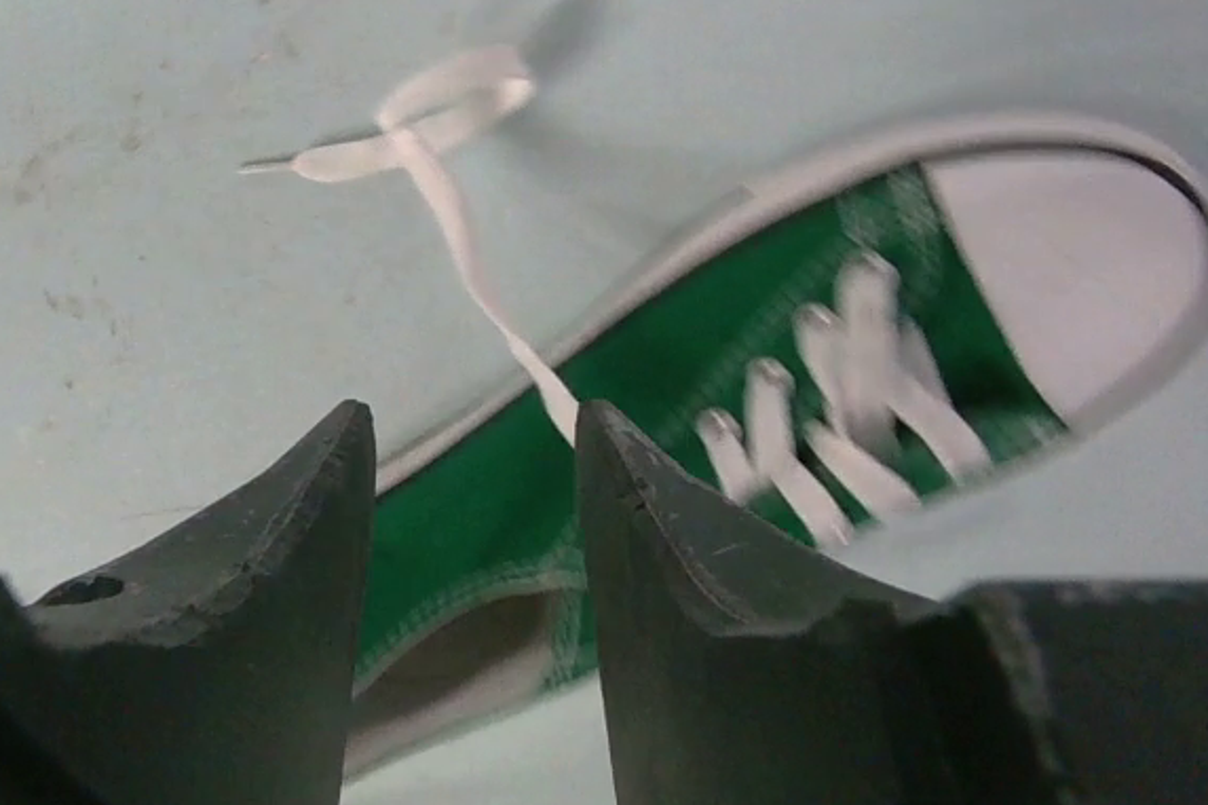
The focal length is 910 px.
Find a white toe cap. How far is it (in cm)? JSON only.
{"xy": [1090, 244], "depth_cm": 20.8}
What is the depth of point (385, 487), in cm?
25.9
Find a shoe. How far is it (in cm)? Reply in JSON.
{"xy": [917, 309], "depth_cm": 21.1}
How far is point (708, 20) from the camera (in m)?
0.243
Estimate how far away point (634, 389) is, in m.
0.226
